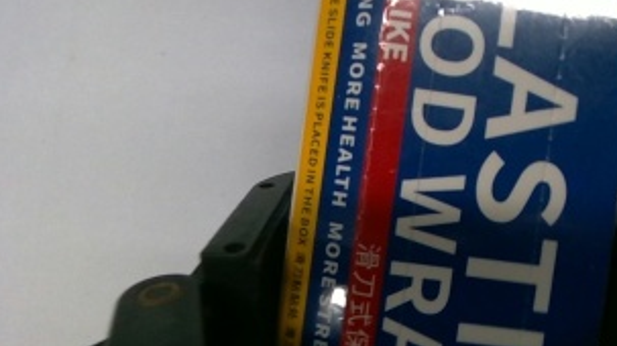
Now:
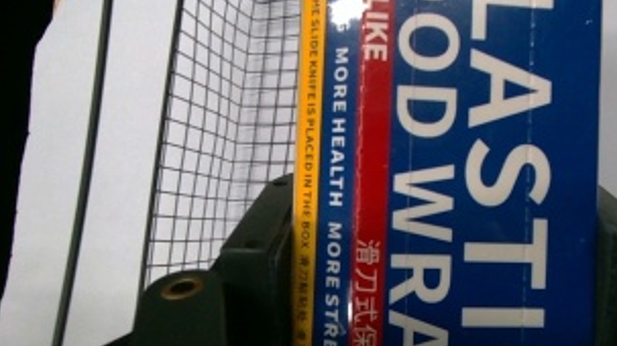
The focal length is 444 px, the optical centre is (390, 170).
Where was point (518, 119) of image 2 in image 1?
moved
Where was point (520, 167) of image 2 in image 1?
moved
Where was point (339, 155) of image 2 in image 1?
moved
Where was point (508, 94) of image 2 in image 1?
moved
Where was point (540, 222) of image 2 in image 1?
moved
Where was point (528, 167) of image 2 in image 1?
moved
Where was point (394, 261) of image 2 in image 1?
moved
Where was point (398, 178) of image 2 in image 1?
moved
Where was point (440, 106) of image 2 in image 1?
moved
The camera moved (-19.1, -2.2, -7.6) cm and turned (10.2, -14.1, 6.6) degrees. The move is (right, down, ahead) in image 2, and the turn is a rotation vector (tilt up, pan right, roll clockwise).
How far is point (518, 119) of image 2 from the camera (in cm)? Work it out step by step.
Same point in image 1: it moved, so can't triangulate
Depth by eye: about 6.5 cm
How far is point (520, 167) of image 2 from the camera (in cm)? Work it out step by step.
Same point in image 1: it moved, so can't triangulate
Depth by eye: about 6.5 cm
